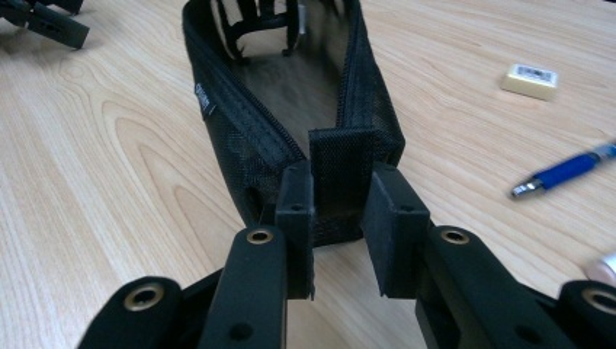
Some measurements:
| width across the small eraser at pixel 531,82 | 0.022m. |
